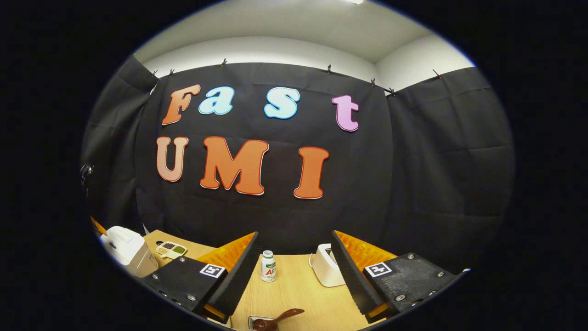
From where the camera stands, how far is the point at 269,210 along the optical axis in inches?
29.67

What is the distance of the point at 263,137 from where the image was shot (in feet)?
2.465

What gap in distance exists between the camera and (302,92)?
797 mm

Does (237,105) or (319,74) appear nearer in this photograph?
(237,105)

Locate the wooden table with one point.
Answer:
(294,294)

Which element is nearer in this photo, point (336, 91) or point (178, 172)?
point (178, 172)

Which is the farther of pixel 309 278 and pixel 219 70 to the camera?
pixel 219 70

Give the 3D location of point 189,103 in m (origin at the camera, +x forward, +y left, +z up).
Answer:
(0.676, 0.681, 0.474)

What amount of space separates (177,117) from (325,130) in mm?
946

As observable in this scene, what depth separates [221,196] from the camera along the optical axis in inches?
28.43

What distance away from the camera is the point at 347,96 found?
84.7 cm

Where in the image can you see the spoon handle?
(285, 315)

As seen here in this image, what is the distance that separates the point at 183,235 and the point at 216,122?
2.844ft

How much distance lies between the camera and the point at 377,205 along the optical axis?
84.3cm

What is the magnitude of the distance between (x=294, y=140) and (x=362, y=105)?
1.952ft

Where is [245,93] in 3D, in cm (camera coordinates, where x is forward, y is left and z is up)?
(73.9, 29.2, 50.6)

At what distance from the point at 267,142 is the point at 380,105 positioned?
2.989ft

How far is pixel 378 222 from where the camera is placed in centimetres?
84.3

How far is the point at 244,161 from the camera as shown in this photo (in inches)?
28.90
